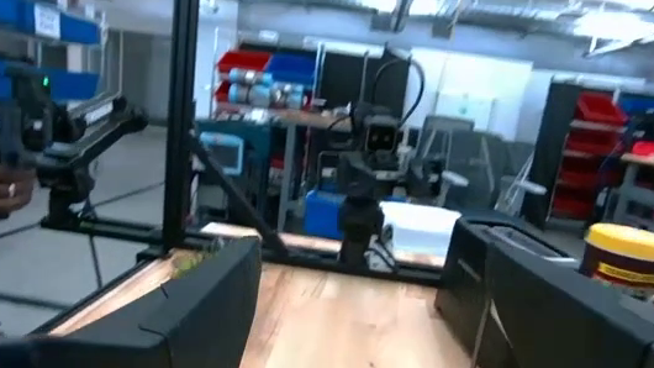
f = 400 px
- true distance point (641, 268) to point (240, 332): 11 in
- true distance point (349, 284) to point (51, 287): 78 in
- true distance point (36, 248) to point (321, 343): 103 in
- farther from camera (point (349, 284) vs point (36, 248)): point (36, 248)
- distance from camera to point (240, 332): 4 in
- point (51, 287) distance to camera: 81 in
